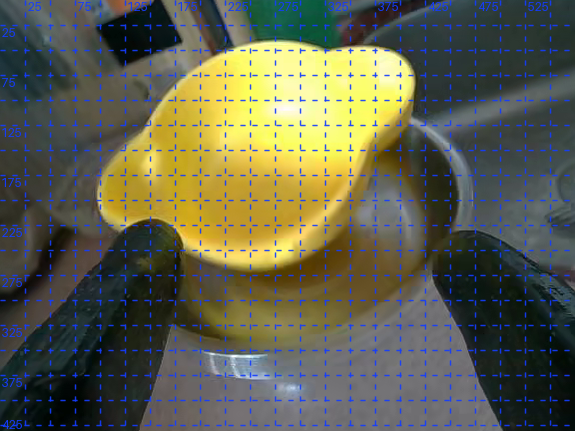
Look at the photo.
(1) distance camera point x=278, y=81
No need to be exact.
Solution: 189 mm
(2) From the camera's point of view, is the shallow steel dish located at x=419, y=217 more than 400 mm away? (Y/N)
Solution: N
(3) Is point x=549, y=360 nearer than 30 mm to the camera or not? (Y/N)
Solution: N
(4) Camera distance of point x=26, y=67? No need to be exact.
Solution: 206 mm
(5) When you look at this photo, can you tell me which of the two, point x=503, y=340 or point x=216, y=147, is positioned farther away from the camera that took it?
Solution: point x=216, y=147
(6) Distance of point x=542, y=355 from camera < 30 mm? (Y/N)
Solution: N
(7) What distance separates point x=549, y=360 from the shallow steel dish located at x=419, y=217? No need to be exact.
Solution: 126 mm
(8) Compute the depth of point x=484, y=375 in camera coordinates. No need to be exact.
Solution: 81 mm
